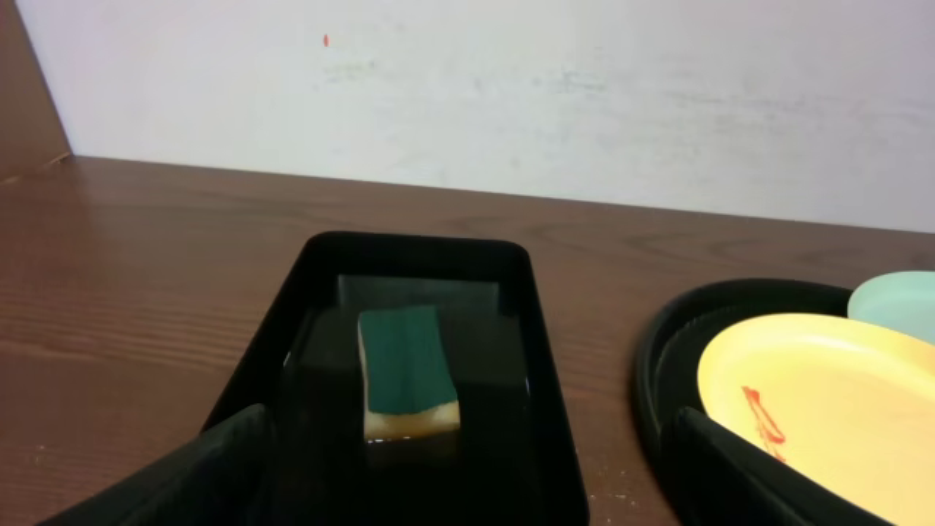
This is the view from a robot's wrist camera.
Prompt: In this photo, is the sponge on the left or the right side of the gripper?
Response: left

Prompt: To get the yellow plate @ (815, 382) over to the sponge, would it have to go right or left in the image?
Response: left

